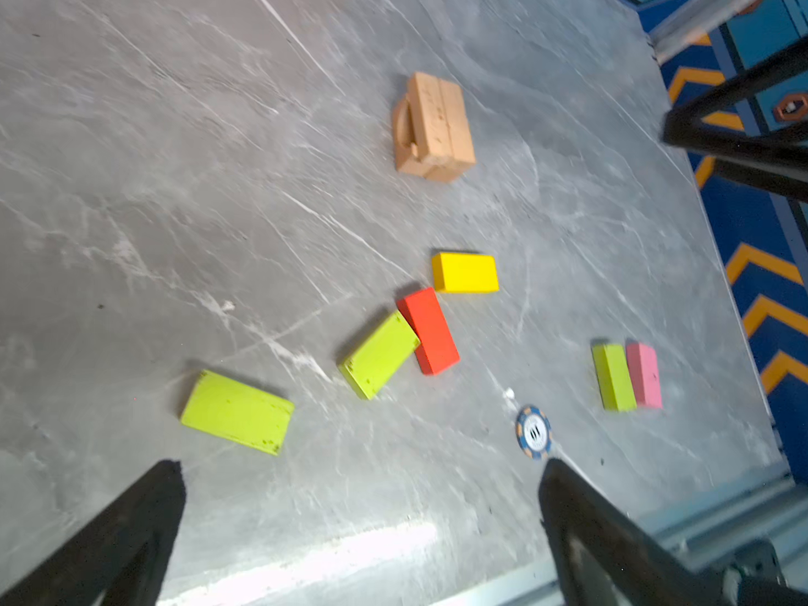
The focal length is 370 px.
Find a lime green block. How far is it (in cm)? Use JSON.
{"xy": [230, 409], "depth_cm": 22.0}
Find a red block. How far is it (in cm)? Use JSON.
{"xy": [421, 309], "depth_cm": 29.5}
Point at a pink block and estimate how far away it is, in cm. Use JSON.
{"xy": [641, 354], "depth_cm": 39.8}
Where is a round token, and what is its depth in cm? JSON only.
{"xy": [531, 428], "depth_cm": 32.6}
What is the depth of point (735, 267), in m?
0.618
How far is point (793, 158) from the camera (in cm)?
14.9
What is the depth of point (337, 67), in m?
0.341
